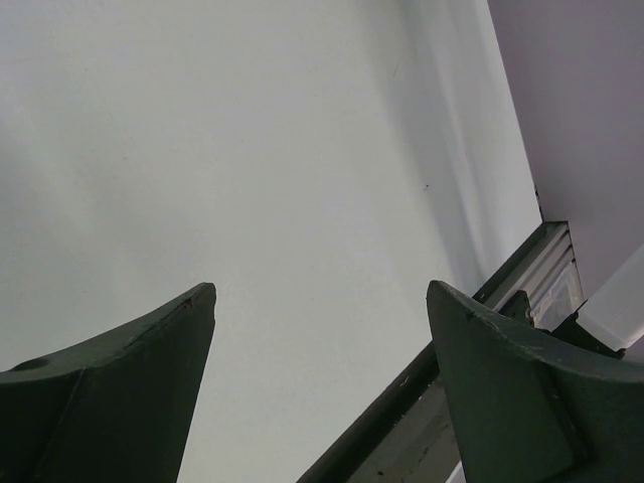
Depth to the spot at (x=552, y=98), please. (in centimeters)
62.9 cm
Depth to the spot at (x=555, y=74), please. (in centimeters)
61.1 cm
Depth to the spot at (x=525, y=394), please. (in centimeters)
7.9 cm
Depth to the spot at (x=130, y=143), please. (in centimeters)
27.0 cm
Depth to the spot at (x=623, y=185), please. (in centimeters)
62.5 cm
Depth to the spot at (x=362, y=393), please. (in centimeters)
39.9 cm
